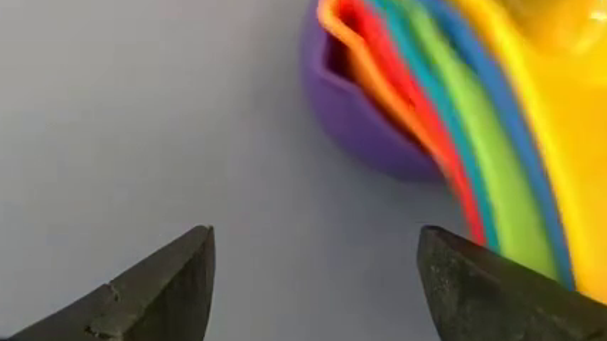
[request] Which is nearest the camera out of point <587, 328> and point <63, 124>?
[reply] Point <587, 328> is the nearer one.
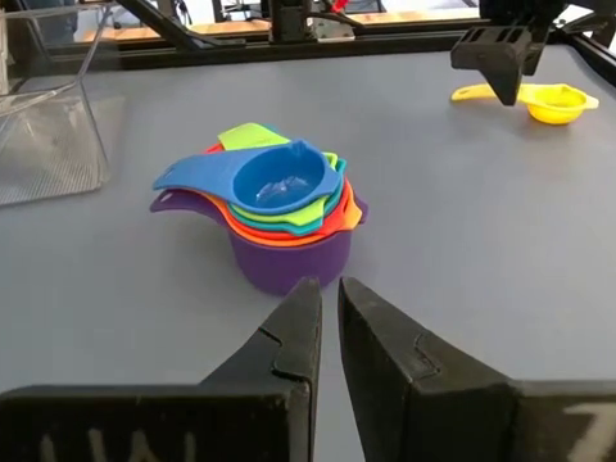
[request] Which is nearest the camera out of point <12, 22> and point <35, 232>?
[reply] Point <35, 232> is the nearer one.
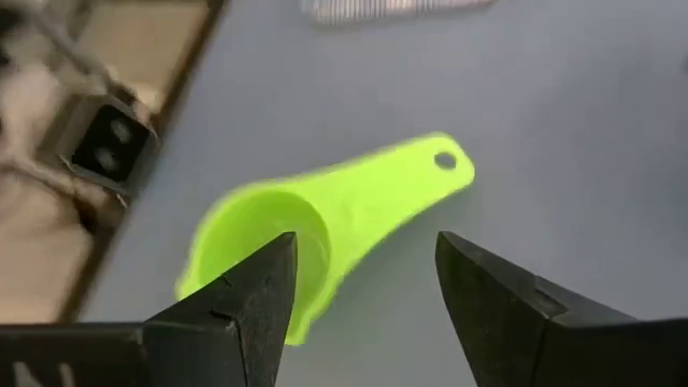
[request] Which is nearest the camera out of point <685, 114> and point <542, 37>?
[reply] Point <685, 114> is the nearer one.
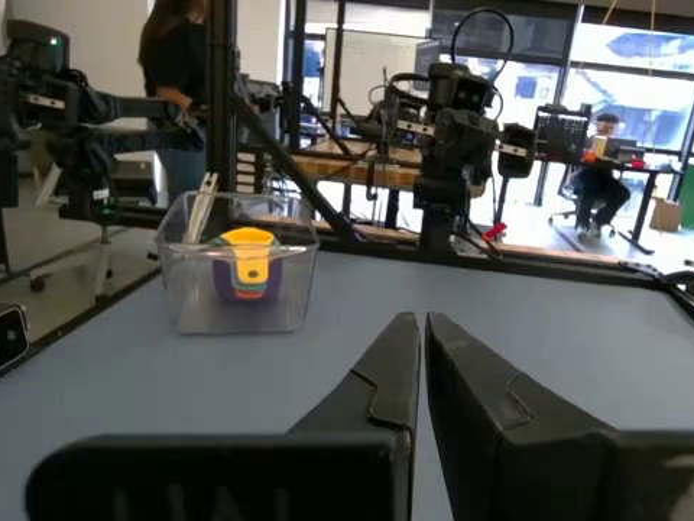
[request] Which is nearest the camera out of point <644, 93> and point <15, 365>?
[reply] Point <15, 365> is the nearer one.
